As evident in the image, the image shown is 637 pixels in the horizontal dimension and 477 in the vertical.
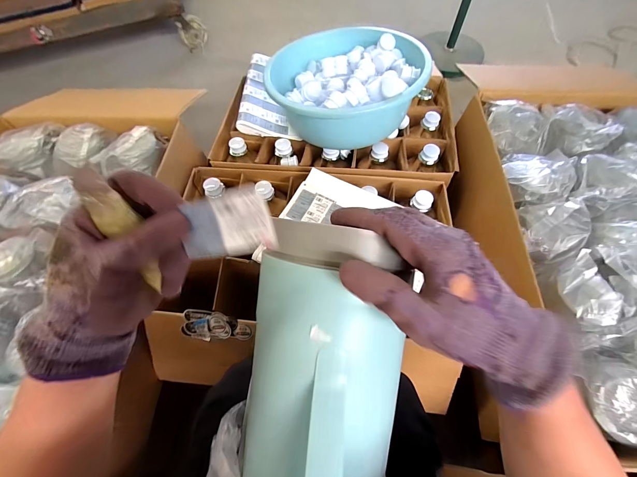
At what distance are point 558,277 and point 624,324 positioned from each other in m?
0.103

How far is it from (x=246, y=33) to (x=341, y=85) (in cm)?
133.7

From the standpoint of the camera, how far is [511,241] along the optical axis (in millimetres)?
543

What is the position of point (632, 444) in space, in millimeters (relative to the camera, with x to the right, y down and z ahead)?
(417, 273, 388)

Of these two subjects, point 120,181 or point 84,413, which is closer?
point 120,181

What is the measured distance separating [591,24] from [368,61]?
1498mm

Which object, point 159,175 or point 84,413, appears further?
point 159,175

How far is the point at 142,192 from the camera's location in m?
0.190

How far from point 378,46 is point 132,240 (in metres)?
0.751

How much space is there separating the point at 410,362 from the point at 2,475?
0.568 metres

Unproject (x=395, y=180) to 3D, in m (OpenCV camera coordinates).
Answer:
(0.178, -0.134, 0.673)

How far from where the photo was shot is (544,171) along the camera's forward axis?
22.60 inches

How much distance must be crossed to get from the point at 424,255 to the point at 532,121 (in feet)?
2.253

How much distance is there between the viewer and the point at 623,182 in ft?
1.861

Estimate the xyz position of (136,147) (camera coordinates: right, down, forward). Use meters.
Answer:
(-0.412, -0.207, 0.663)

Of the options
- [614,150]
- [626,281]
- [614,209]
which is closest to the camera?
[626,281]

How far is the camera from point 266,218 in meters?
0.176

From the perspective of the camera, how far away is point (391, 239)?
19.1cm

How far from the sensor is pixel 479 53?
132.3 centimetres

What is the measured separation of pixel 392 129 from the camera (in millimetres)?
672

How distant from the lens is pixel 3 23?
1.283 m

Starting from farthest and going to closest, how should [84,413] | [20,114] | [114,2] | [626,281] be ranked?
[114,2]
[20,114]
[626,281]
[84,413]

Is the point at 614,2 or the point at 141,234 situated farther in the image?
the point at 614,2
